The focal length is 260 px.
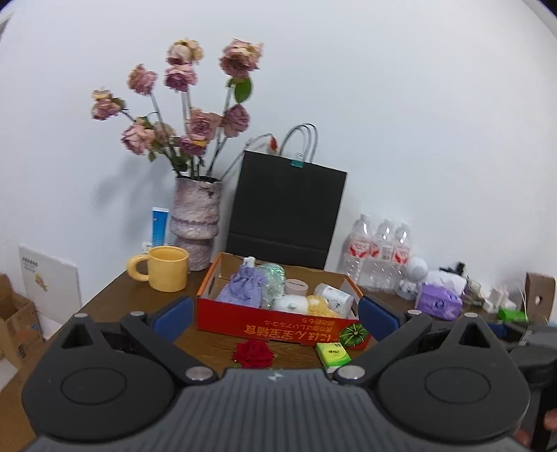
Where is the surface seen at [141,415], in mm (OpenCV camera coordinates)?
(-28, 38, 39)

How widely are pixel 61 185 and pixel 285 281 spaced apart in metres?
0.85

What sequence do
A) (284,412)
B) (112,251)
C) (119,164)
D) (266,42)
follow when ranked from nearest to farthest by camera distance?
(284,412) < (266,42) < (119,164) < (112,251)

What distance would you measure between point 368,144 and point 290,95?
10.33 inches

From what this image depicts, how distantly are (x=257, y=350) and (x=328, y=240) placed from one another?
0.34 metres

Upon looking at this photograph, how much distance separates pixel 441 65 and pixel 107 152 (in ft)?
3.77

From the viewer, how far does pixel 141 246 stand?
749 mm

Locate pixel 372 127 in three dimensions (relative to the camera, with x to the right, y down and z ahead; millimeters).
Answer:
(279, -309, 674)

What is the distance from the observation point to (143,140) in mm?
447

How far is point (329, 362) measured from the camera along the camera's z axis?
0.38m

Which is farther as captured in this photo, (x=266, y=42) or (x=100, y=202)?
(x=100, y=202)

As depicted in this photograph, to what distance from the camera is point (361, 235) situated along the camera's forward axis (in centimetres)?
71.2

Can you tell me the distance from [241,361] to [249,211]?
1.160 feet

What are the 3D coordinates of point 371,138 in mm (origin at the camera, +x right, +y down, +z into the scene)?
(276, -275, 683)

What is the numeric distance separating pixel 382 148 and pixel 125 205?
80.2 centimetres

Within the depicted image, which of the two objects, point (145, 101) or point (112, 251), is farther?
point (112, 251)

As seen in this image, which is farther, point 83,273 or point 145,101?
point 83,273

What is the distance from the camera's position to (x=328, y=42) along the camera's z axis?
0.61 m

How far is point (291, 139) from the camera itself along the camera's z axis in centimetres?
68.1

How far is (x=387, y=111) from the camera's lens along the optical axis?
0.66m

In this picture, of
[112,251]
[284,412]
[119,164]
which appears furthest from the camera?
[112,251]

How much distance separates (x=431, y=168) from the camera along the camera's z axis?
70.4cm

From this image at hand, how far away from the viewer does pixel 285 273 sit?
63.9cm
